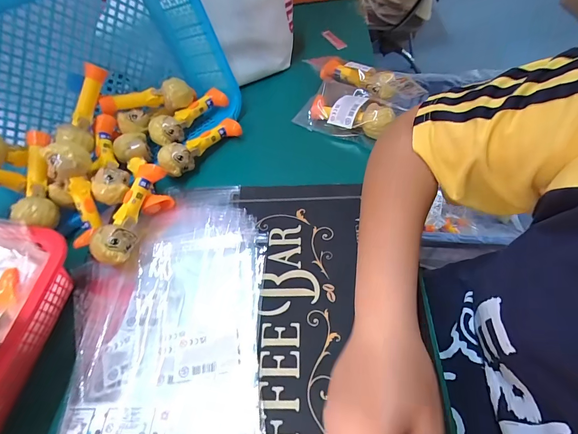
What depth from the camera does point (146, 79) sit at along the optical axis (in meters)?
0.464

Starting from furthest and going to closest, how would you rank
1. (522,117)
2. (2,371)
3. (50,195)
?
(50,195)
(2,371)
(522,117)

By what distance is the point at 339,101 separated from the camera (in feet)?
1.464

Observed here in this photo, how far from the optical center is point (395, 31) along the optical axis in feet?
4.555

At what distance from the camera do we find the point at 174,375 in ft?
0.951

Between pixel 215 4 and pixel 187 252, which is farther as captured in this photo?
pixel 215 4

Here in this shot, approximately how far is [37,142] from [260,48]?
0.346m

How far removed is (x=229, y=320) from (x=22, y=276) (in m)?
0.225

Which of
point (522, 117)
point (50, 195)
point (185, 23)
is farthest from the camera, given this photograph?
point (185, 23)

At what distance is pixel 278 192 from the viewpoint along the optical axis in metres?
0.404

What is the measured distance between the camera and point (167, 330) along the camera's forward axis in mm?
313

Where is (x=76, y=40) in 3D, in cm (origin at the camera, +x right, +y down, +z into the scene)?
(-27.0, -22.3, 39.7)

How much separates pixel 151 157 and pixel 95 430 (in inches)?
12.29

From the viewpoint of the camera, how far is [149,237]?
38.5cm

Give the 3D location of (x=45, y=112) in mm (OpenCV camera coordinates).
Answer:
(-313, -134, 405)

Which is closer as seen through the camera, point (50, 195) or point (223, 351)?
point (223, 351)

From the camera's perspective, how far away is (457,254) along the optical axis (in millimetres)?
767

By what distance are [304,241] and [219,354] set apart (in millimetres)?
148

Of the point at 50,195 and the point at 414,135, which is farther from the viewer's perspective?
the point at 50,195

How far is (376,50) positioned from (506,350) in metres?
1.301

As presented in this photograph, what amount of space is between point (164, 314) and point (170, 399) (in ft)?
0.256

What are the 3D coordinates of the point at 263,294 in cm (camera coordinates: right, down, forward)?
(-2.7, 8.3, 33.5)

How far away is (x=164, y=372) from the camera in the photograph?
0.959 feet
